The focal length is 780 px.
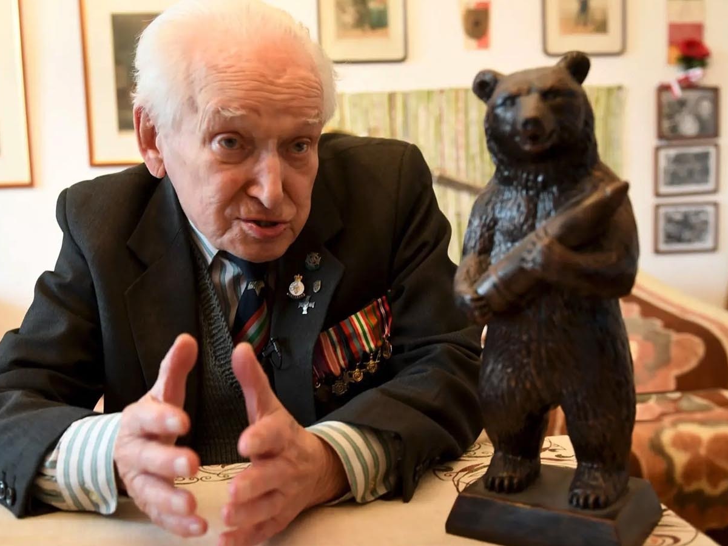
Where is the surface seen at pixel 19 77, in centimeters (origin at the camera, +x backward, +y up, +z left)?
(-269, 69, 122)

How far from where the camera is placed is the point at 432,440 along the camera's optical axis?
2.87 ft

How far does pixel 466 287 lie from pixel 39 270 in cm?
247

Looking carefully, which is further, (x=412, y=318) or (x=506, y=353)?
(x=412, y=318)

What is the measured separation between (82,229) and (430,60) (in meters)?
2.01

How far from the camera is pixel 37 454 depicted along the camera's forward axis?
32.6 inches

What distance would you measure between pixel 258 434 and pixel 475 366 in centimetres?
38

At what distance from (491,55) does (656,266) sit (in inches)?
41.1

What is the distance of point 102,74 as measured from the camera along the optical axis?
9.01ft

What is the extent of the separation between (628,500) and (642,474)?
126 centimetres

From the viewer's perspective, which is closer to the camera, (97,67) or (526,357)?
(526,357)

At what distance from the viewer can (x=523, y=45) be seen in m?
2.89

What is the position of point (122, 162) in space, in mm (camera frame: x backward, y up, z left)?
(-2790, 403, 880)

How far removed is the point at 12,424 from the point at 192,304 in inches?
11.7

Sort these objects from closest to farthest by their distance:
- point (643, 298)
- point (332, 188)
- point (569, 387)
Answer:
point (569, 387) < point (332, 188) < point (643, 298)

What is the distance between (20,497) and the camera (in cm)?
81

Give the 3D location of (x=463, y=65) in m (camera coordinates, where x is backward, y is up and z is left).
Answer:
(-2.88, 0.76, -0.36)

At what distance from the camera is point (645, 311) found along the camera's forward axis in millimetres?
2525

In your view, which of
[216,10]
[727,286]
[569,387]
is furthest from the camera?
[727,286]

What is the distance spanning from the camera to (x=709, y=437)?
1916mm

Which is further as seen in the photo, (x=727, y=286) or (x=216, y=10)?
(x=727, y=286)

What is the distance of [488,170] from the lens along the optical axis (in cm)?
290

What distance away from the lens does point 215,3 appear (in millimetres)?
1002
